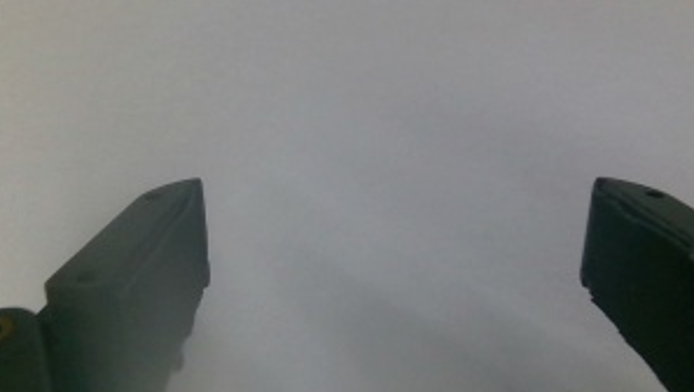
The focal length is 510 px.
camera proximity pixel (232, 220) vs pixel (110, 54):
pixel (232, 220)
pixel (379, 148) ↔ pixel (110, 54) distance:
11.5 centimeters
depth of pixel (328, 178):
15.8 centimeters
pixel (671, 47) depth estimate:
17.8 centimeters
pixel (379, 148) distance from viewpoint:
16.3 centimeters
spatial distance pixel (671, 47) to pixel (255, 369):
17.6 centimeters
